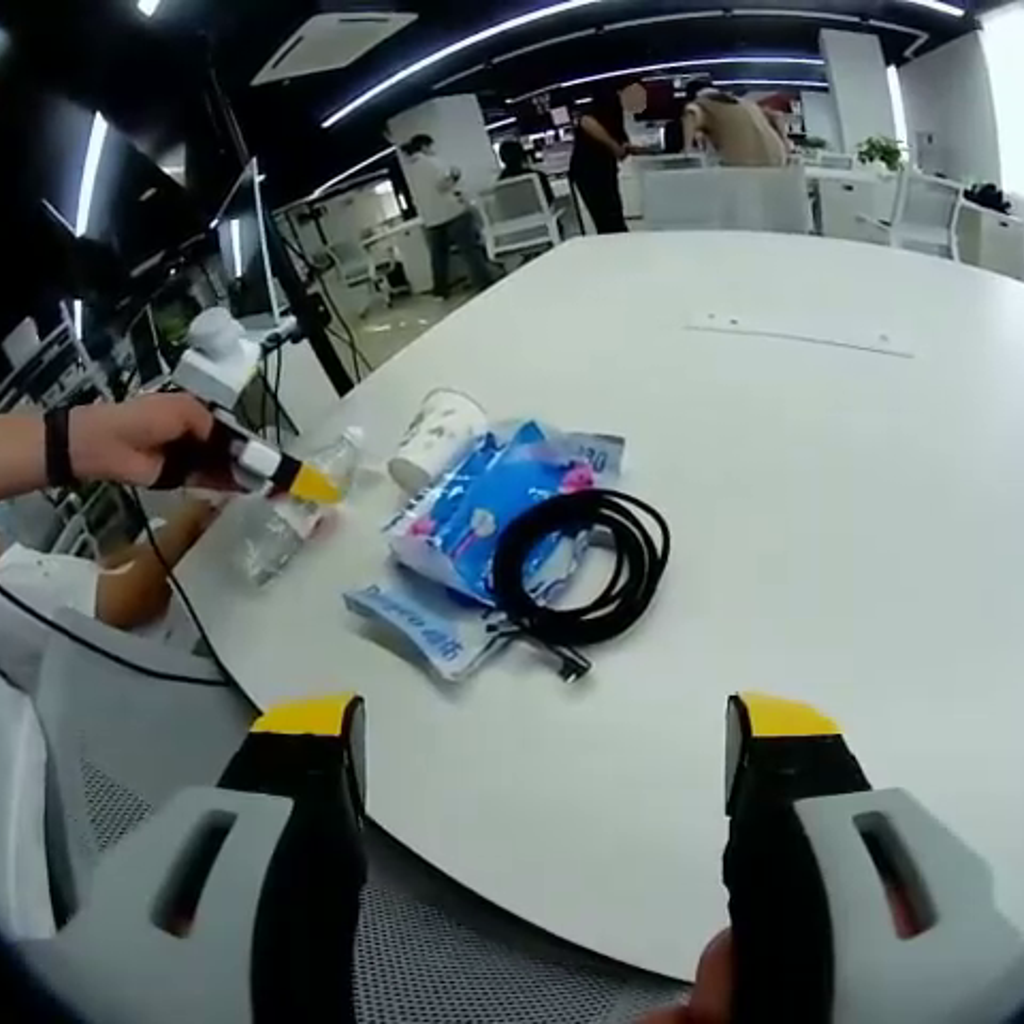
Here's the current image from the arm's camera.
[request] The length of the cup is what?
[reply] 9.4 cm
